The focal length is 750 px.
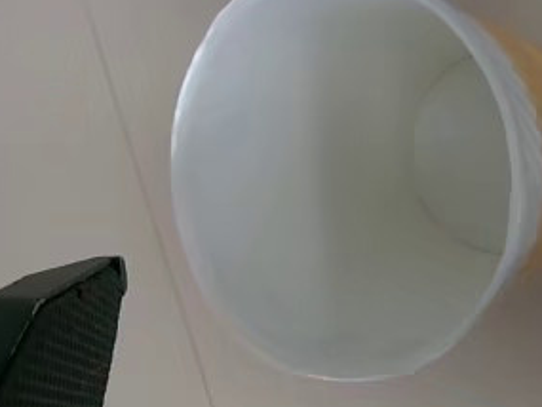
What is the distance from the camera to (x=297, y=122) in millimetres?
162

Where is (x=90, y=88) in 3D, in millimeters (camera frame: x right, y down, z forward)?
(-74, -47, 311)

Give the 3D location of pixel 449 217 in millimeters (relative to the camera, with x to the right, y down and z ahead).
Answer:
(48, 4, 199)

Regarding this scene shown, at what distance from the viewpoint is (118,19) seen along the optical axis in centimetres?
29.4

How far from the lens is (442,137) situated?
20.4cm

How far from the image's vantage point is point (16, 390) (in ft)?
0.222

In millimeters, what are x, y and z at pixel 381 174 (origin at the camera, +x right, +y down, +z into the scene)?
(29, -7, 194)

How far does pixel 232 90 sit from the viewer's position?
14.6 centimetres

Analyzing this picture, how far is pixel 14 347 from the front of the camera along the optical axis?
0.069 m

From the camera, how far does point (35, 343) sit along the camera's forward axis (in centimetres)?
7.2

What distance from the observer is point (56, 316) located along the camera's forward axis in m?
0.079

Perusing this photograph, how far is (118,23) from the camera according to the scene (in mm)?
294
